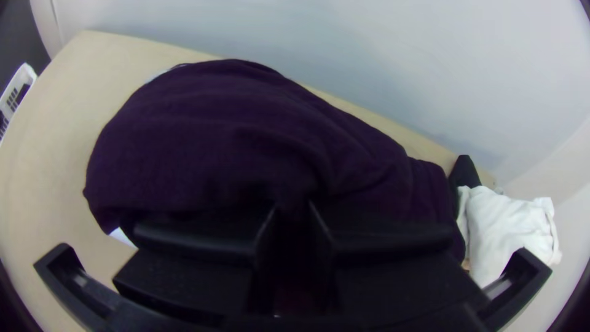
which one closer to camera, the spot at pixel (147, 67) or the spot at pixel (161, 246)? The spot at pixel (161, 246).
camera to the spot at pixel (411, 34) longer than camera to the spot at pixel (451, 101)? No.
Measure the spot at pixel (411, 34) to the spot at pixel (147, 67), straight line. Approximately 425 millimeters.
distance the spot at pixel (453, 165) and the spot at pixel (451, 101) Approximately 121 millimeters.
